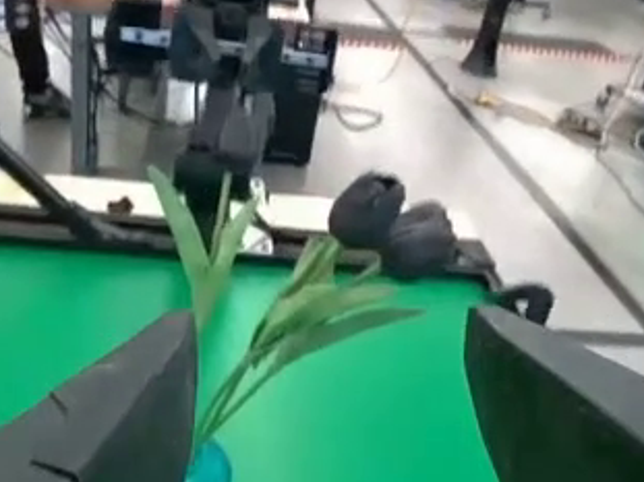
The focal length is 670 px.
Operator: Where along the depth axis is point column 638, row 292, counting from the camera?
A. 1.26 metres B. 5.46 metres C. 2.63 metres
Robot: C. 2.63 metres
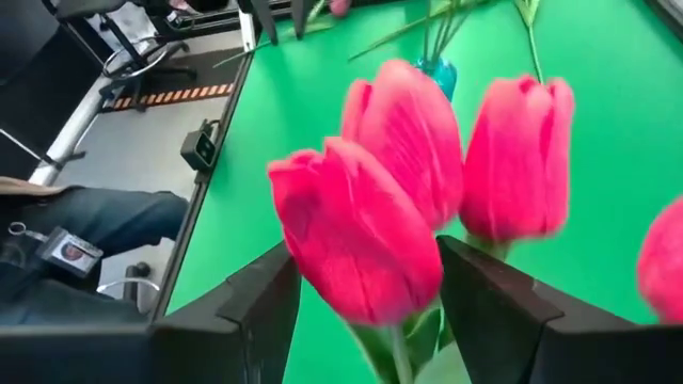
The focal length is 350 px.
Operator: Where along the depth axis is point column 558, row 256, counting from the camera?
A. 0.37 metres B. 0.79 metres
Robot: A. 0.37 metres
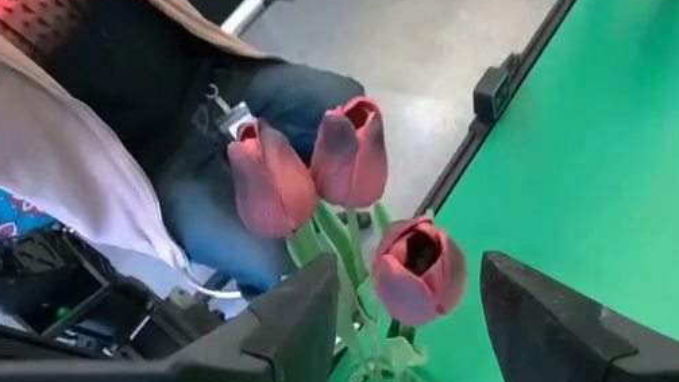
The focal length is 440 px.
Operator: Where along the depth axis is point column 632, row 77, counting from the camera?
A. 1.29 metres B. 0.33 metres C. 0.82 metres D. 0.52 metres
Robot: D. 0.52 metres
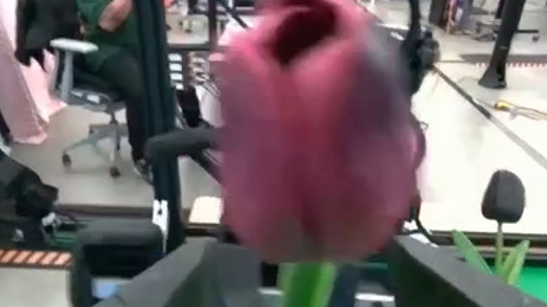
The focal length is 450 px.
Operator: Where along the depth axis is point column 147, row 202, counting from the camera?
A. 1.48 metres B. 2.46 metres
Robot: B. 2.46 metres
